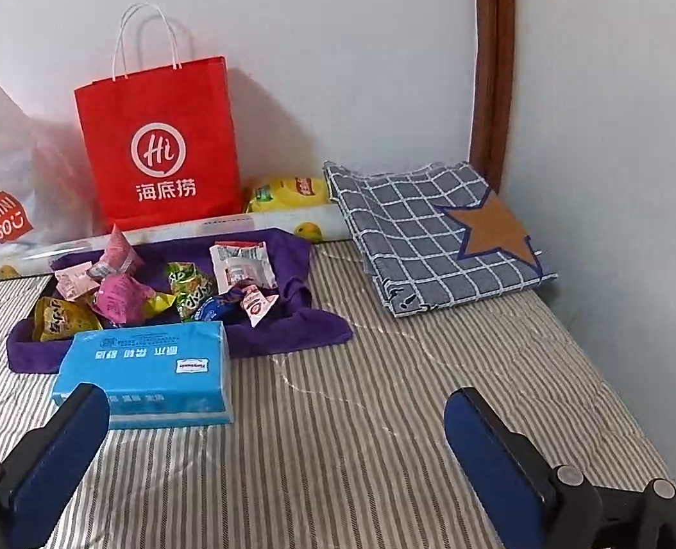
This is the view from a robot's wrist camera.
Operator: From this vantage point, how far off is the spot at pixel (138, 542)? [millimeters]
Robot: 214 millimeters
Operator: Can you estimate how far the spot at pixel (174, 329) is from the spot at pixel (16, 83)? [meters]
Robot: 0.562 meters
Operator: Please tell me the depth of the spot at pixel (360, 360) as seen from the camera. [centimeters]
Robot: 39.1 centimeters
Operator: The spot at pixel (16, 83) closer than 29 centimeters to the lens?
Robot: No
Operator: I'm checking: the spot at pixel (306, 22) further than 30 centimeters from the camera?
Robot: Yes
